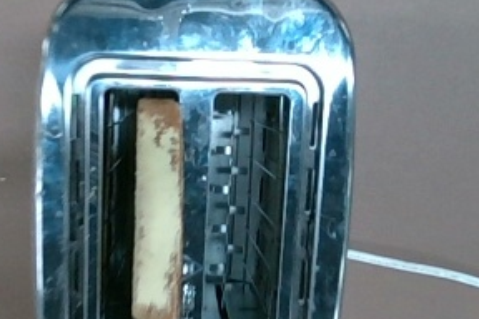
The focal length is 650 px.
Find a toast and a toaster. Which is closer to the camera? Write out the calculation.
Toast: at (158, 210), depth ≈ 27.3 cm
Toaster: at (330, 215), depth ≈ 31.4 cm
Comparison: 27.3 < 31.4
Answer: toast
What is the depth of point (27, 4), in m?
0.470
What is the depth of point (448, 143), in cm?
48.1
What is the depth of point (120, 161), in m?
0.319
